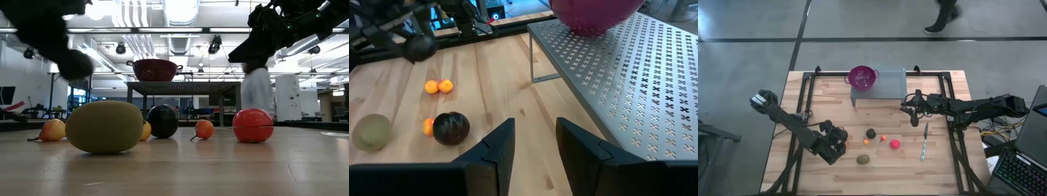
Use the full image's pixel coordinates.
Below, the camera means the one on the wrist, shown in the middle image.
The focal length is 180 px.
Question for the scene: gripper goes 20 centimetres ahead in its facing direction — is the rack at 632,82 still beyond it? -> No.
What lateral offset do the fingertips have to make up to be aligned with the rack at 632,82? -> Something like 0.114 metres right.
